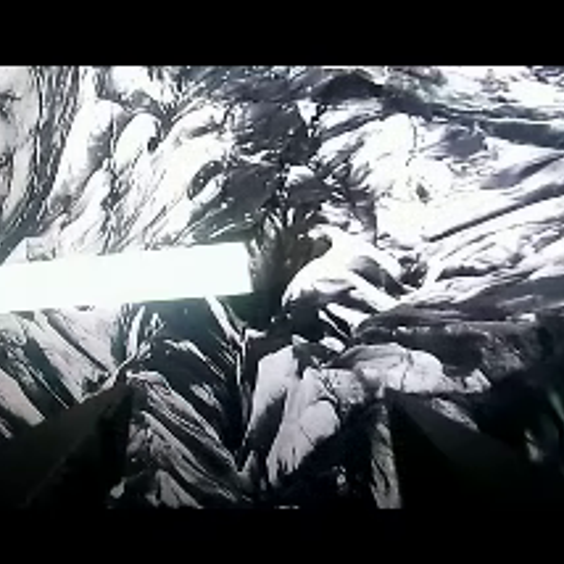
Query: How far off is the surface at column 243, row 193 from whoever took this picture? I need it in millimetres.
Result: 283mm
Query: Tell me how far it is between the surface at column 243, row 193 and the surface at column 175, row 378. I need it in millimetres.
Result: 102mm
Query: Can you tell how far the surface at column 225, row 391 is from the camera? I need it in millimetres.
Result: 307mm
Query: Judging by depth only, is the surface at column 133, row 449 nearer to the viewer than the surface at column 288, row 101? Answer yes or no.
Result: no
Query: How far does the surface at column 175, row 378 lie from the point of view of this shot? I need it in millimetres.
Result: 309mm
Query: Work out which of the surface at column 217, row 465 and the surface at column 444, row 212 is closer to the camera.
Result: the surface at column 444, row 212
Query: Checking: how far is the surface at column 444, row 212 from the surface at column 217, row 465? I need it in millimetres.
Result: 172mm
